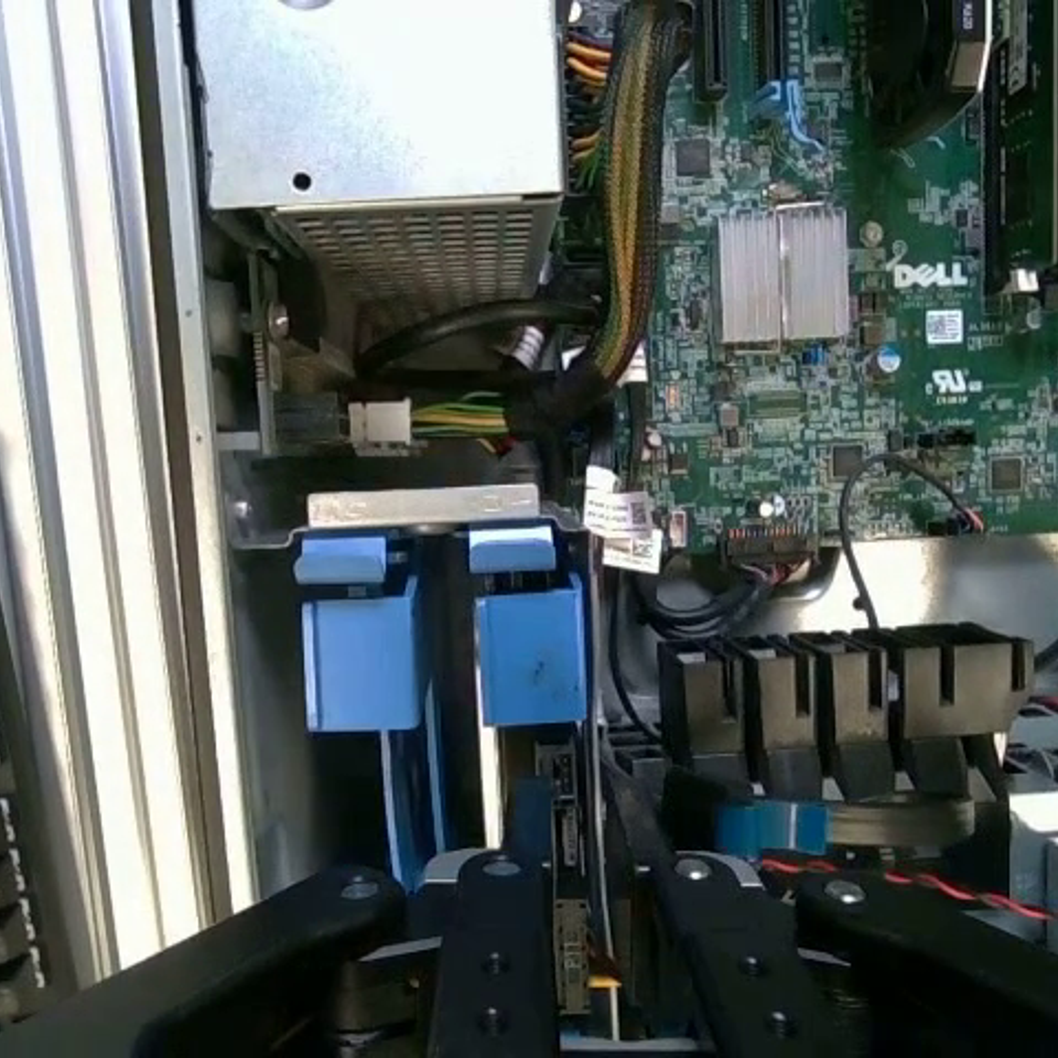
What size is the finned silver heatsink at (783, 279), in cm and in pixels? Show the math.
Physical size ≈ 4.4 cm
Opposite edges: (780, 209), (786, 339)
Size in the image = √((786 - 780)² + (339 - 209)²) = 130 px
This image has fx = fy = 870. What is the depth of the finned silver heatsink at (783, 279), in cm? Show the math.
Depth = focal length × physical size / size in the image = 870 × 4.4 / 130 = 29.4 cm
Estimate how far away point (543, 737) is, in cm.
17.9
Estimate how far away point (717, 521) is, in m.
0.31
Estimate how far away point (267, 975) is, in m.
0.09
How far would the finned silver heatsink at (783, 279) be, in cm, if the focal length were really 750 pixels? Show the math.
Depth = focal length × physical size / size in the image = 750 × 4.4 / 130 = 25.4 cm
